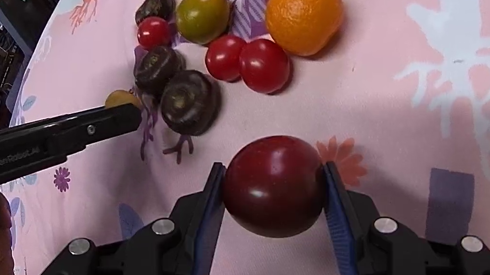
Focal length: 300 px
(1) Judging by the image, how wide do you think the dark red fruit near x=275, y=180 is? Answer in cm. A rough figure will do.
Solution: 4 centimeters
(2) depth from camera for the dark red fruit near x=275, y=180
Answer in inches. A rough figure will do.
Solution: 4 inches
